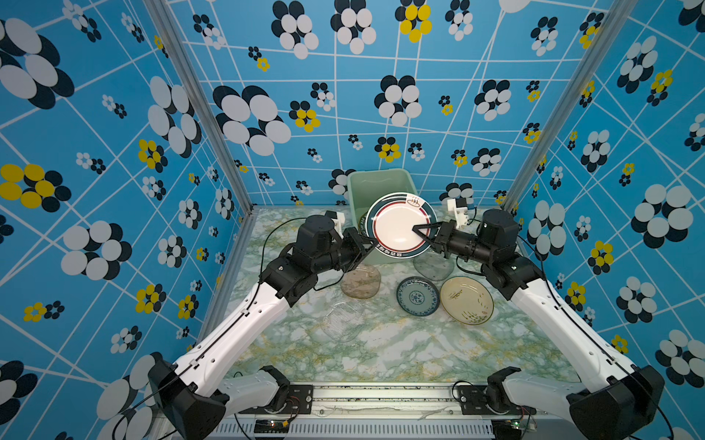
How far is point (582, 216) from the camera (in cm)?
85.1
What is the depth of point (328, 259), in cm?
56.0
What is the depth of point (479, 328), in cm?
87.5
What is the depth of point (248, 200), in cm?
122.4
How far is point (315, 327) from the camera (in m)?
0.886
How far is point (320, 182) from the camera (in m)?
1.178
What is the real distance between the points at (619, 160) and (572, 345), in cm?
59.1
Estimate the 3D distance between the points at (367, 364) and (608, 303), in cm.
70.6
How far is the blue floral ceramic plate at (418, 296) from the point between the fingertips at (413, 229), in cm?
35.4
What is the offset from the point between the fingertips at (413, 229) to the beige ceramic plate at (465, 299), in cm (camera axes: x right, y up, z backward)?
23.0, -24.1, -24.7
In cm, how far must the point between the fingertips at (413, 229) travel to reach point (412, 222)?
2.1
